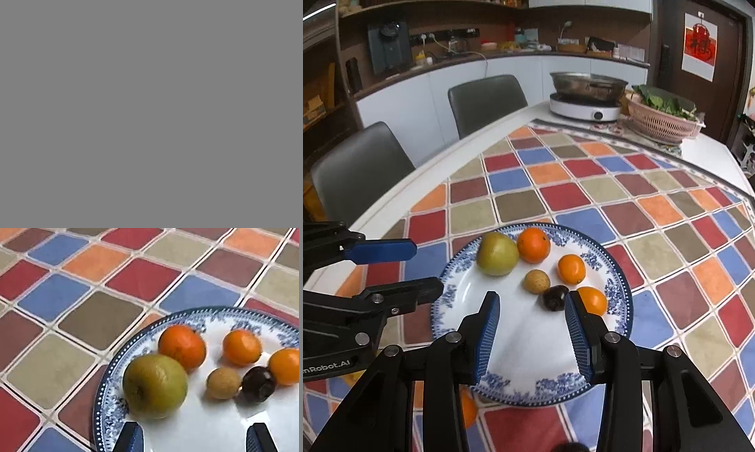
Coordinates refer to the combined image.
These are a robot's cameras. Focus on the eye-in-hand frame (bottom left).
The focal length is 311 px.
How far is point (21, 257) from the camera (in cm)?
37.2
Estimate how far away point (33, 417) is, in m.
0.232
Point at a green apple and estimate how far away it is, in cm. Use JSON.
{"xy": [154, 385], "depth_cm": 21.1}
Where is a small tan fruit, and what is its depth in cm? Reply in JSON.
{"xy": [223, 383], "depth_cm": 24.0}
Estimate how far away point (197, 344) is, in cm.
25.0
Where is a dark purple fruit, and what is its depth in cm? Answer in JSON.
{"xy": [257, 383], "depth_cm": 23.8}
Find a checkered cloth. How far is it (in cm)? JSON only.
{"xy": [76, 292], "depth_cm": 32.9}
